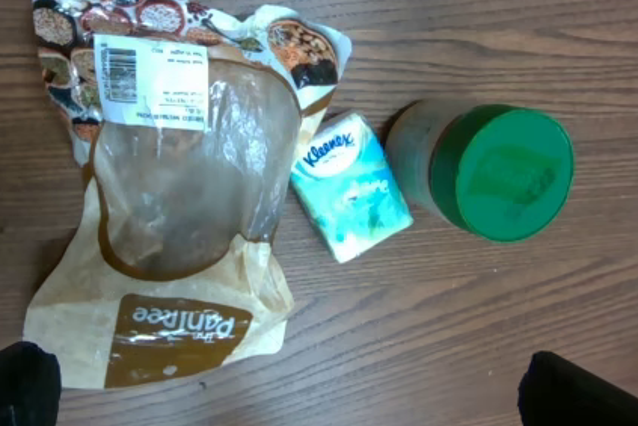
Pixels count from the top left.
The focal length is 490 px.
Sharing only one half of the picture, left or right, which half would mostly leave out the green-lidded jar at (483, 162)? left
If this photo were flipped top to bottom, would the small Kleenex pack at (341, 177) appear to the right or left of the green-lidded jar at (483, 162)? left
